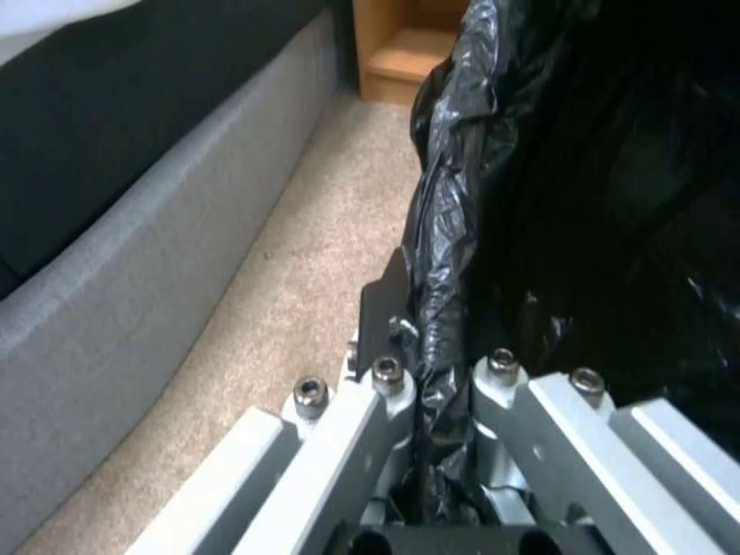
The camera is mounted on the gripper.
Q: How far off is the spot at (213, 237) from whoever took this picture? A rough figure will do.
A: roughly 53 centimeters
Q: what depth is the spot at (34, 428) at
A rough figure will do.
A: roughly 37 centimeters
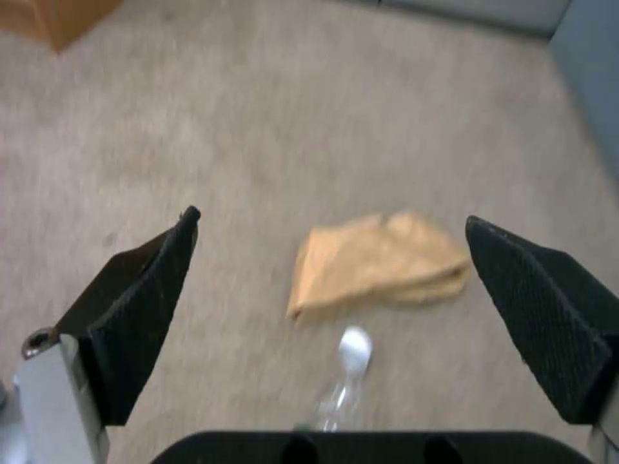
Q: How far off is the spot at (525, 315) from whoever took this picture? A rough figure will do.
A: roughly 9 centimeters
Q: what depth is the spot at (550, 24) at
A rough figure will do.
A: roughly 65 centimeters
